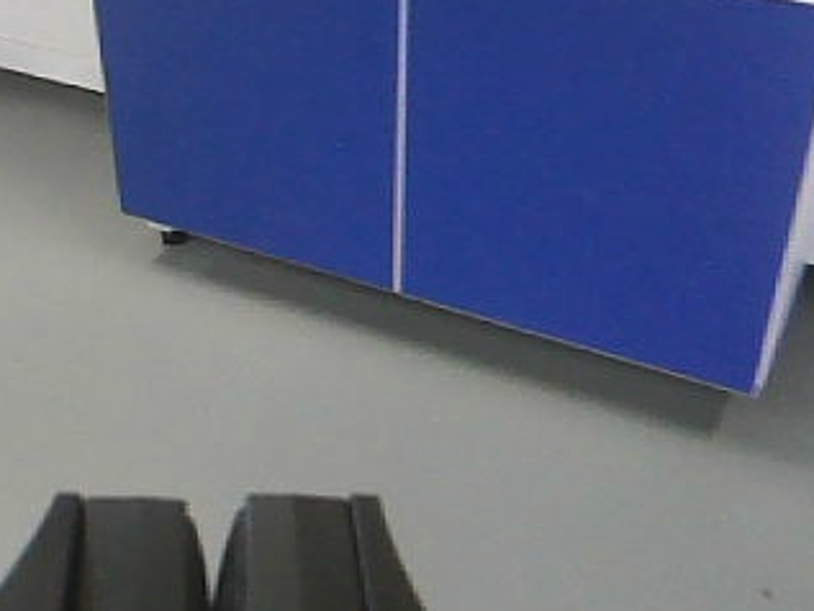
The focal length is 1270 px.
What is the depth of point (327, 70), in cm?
129.7
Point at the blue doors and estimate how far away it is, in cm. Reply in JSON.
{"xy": [458, 88], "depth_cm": 123.0}
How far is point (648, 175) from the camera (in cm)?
117.6
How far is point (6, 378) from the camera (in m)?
1.504
